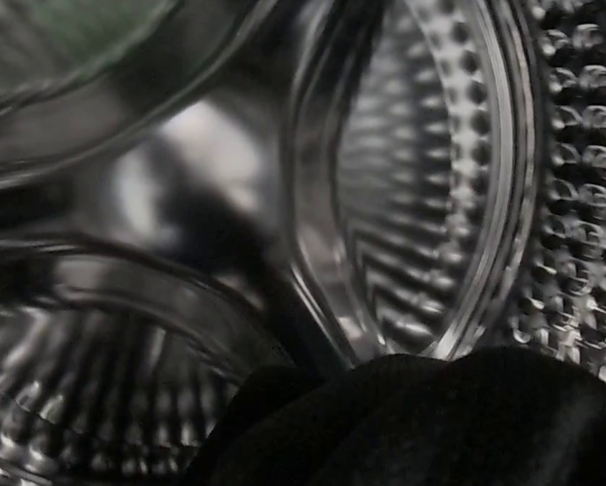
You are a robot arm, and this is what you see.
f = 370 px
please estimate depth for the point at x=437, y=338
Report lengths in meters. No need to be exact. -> roughly 0.29 m
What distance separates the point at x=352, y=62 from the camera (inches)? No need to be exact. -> roughly 8 in
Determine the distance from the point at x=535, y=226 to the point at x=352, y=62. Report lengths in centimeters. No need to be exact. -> roughly 19 cm
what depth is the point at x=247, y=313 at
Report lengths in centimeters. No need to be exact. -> roughly 20 cm
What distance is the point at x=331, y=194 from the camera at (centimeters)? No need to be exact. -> roughly 20 cm
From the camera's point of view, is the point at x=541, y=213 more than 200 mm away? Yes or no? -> yes
